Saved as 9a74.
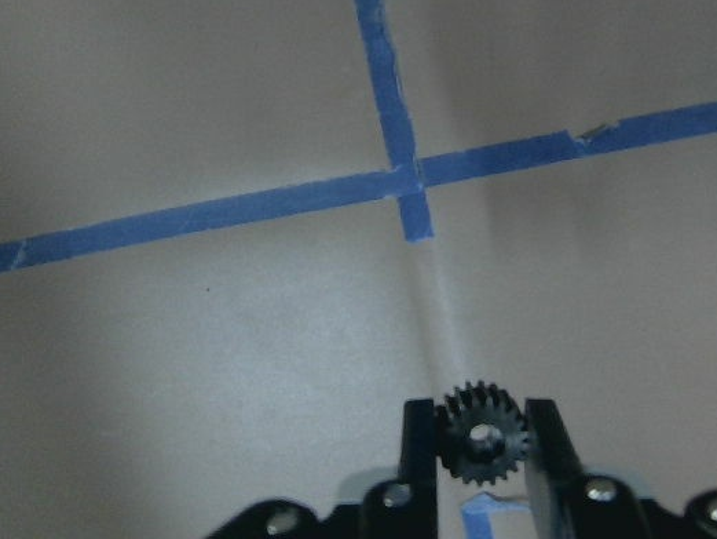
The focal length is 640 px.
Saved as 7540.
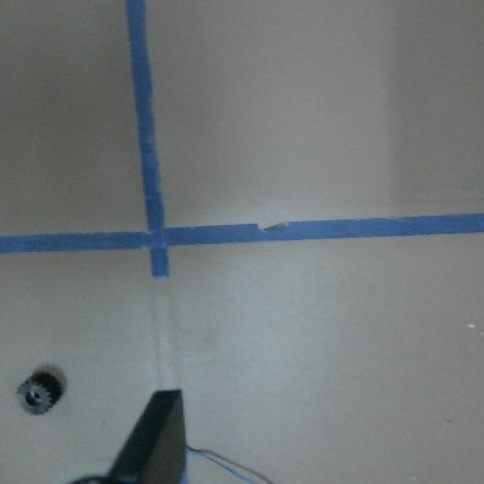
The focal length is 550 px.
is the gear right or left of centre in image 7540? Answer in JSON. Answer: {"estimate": "left"}
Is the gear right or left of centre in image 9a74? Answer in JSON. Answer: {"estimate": "right"}
